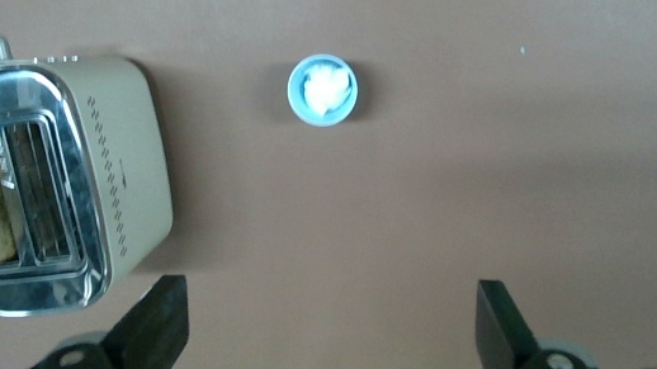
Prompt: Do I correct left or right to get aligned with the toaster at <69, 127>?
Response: left

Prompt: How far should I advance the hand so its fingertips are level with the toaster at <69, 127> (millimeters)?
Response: 296 millimeters

